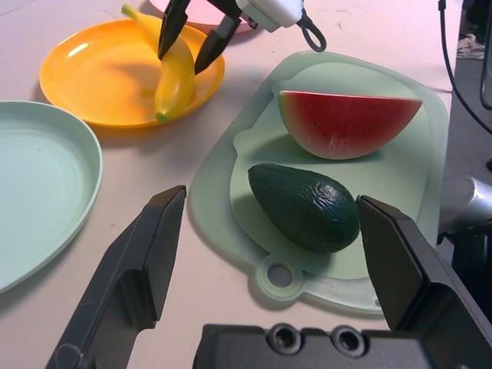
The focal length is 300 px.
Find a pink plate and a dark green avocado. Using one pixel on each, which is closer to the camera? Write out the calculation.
Pink plate: at (204, 17), depth ~ 44.8 cm
Dark green avocado: at (306, 204), depth ~ 21.2 cm
Compare the depths: 21.2 < 44.8
Answer: dark green avocado
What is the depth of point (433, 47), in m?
0.439
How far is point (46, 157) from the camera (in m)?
0.292
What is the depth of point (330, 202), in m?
0.210
